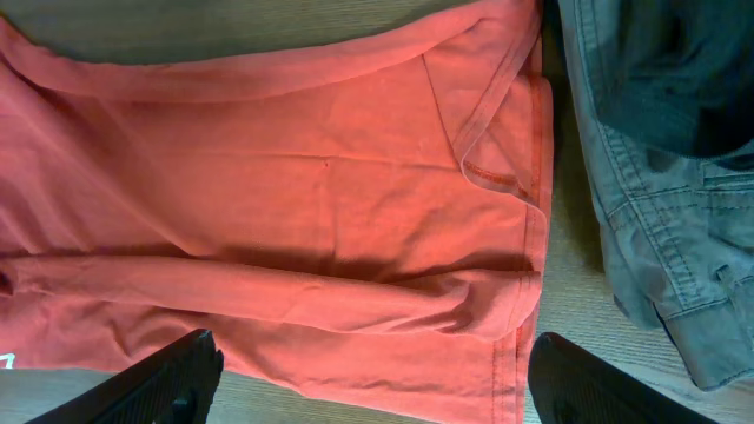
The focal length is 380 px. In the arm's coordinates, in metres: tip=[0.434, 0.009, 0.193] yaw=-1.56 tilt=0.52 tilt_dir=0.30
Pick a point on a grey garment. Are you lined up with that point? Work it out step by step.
Grey garment: at (674, 201)
Going straight down, the gripper lands at: (416, 273)
Gap right in the image ≈ 0.138 m
Gap up in the image ≈ 0.047 m
Image right, in the arm's axes = (cos(yaw), sin(yaw)) = (cos(-1.56), sin(-1.56)) = (0.011, -1.000)
Image up, in the arm's axes = (-sin(yaw), cos(yaw)) = (1.000, 0.011)
Move = gap right × image right + gap up × image up = 0.138 × (0.011, -1.000) + 0.047 × (1.000, 0.011) = (0.049, -0.137) m
Target = tip + move = (0.434, 0.009) + (0.049, -0.137) = (0.483, -0.128) m
Length of the move = √(0.049² + (-0.137)²) = 0.145 m
Lined up (within 0.02 m)? 0.145 ≥ 0.02, so no
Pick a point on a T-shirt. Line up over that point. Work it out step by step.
T-shirt: at (286, 199)
Going straight down, the gripper lands at: (416, 273)
Gap right in the image ≈ -0.105 m
Gap up in the image ≈ 0.057 m
Image right, in the arm's axes = (cos(yaw), sin(yaw)) = (cos(-1.56), sin(-1.56)) = (0.011, -1.000)
Image up, in the arm's axes = (-sin(yaw), cos(yaw)) = (1.000, 0.011)
Move = gap right × image right + gap up × image up = -0.105 × (0.011, -1.000) + 0.057 × (1.000, 0.011) = (0.056, 0.106) m
Target = tip + move = (0.434, 0.009) + (0.056, 0.106) = (0.490, 0.115) m
Length of the move = √(0.056² + 0.106²) = 0.120 m
Lined up to begin with (within 0.02 m)? 0.120 ≥ 0.02, so no
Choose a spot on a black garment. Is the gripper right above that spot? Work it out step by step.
Black garment: at (676, 101)
Going straight down, the gripper lands at: (416, 273)
Gap right in the image ≈ 0.135 m
Gap up in the image ≈ 0.097 m
Image right, in the arm's axes = (cos(yaw), sin(yaw)) = (cos(-1.56), sin(-1.56)) = (0.011, -1.000)
Image up, in the arm's axes = (-sin(yaw), cos(yaw)) = (1.000, 0.011)
Move = gap right × image right + gap up × image up = 0.135 × (0.011, -1.000) + 0.097 × (1.000, 0.011) = (0.098, -0.134) m
Target = tip + move = (0.434, 0.009) + (0.098, -0.134) = (0.532, -0.125) m
Length of the move = √(0.098² + (-0.134)²) = 0.166 m
Lined up (within 0.02 m)? 0.166 ≥ 0.02, so no
